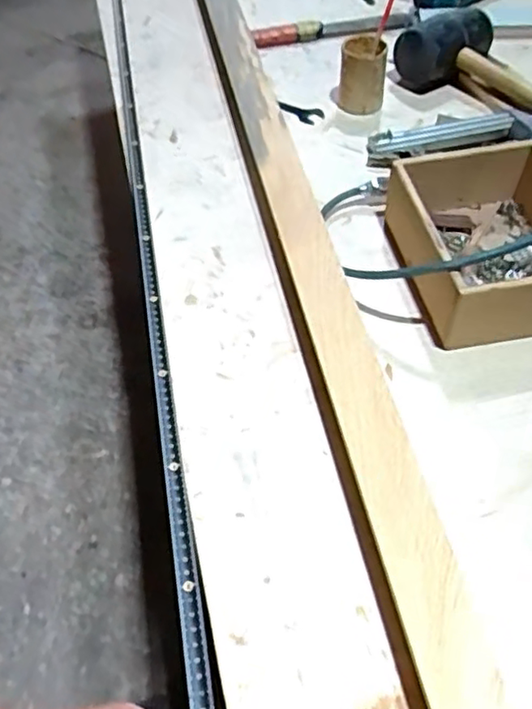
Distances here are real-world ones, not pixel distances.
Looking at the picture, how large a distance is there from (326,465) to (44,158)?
174.4 cm

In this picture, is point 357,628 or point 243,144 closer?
point 357,628

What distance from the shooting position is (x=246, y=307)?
685 mm

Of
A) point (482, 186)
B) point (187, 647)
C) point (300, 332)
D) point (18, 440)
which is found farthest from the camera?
point (18, 440)

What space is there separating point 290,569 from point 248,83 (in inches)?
25.34

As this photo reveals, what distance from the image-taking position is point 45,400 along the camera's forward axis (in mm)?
1538

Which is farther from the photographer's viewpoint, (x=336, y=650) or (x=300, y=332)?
(x=300, y=332)

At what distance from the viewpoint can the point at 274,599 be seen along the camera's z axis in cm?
50.6

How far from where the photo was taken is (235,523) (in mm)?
543

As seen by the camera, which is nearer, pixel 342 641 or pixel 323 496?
pixel 342 641

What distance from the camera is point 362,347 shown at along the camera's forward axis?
0.588 m

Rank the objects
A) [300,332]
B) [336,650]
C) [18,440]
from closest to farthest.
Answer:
[336,650] < [300,332] < [18,440]

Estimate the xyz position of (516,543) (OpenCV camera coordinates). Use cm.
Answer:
(20.1, 15.2, 52.7)

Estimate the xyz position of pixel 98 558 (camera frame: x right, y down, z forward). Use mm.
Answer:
(-340, 413, 1305)

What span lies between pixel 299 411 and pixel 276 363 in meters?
0.059

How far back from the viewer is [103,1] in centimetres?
103.5

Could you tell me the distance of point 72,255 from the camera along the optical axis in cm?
174.6

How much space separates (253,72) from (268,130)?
0.133 metres

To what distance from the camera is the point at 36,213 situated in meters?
1.869

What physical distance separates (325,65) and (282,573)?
76.4 cm

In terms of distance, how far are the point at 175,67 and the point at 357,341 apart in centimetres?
64.2

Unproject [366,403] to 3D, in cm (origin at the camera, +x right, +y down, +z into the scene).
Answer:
(8.5, 4.2, 55.1)

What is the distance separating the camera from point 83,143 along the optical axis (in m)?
1.992
